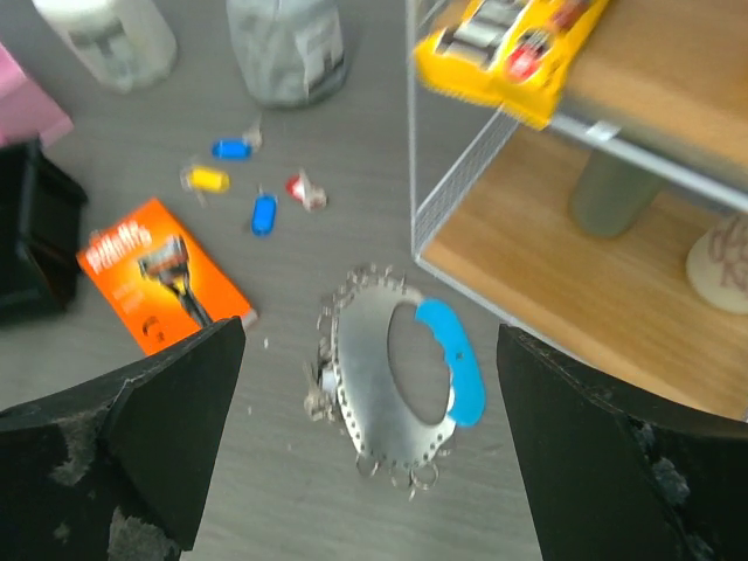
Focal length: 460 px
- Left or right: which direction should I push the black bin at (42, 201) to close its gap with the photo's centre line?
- right
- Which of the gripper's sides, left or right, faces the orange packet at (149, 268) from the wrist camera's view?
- left
